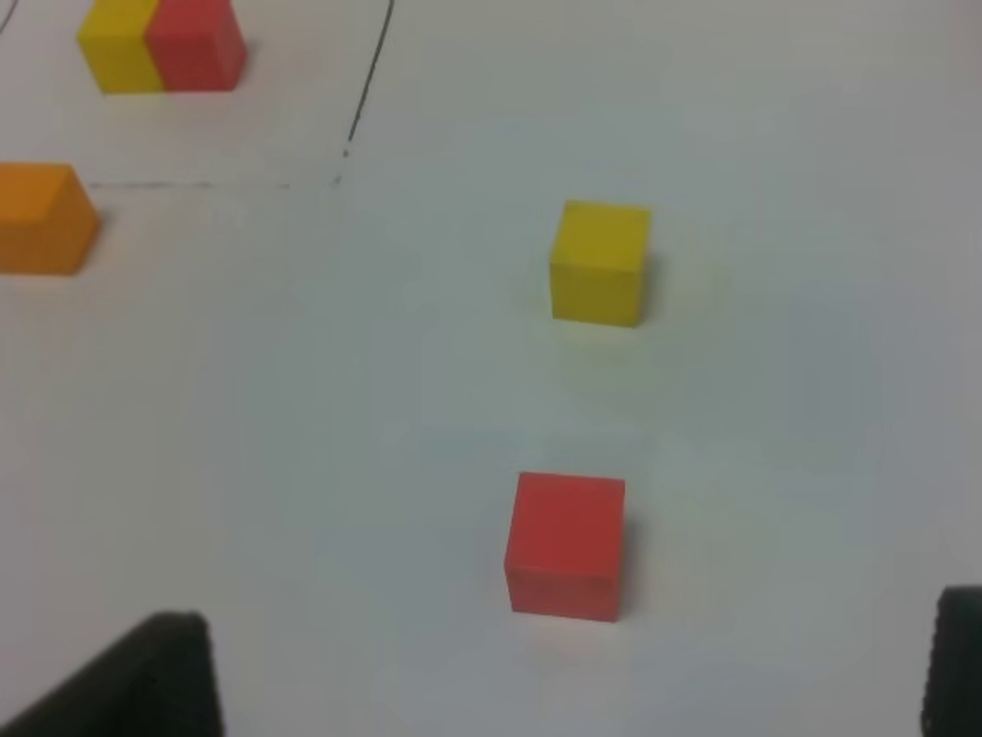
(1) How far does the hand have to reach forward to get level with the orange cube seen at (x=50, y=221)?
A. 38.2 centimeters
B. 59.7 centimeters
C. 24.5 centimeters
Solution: A
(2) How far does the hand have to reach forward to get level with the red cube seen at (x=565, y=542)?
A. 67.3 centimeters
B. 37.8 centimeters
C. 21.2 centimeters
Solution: C
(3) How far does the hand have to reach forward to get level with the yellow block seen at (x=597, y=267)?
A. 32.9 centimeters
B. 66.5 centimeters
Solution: A
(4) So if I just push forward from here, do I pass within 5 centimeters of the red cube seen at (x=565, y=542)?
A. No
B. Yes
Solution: A
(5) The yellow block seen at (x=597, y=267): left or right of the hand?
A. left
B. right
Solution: B
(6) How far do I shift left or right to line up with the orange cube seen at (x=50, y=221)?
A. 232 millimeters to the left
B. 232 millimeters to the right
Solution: A
